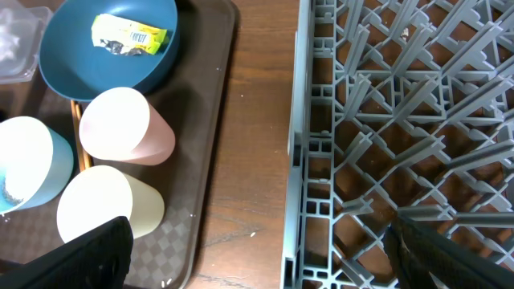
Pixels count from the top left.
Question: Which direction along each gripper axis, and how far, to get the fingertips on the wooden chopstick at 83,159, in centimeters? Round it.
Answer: 23 centimeters left, 9 centimeters down, 23 centimeters forward

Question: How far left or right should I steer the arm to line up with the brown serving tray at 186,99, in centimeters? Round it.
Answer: 9 centimeters left

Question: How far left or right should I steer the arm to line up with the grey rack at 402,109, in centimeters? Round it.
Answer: 15 centimeters right

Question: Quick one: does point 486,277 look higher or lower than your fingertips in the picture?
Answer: lower

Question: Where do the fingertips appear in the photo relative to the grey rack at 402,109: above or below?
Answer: below

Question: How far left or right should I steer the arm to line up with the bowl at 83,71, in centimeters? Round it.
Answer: 25 centimeters left

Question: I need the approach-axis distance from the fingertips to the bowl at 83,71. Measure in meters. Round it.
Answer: 0.32 meters

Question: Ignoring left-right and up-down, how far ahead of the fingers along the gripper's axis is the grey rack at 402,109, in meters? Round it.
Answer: 0.19 meters

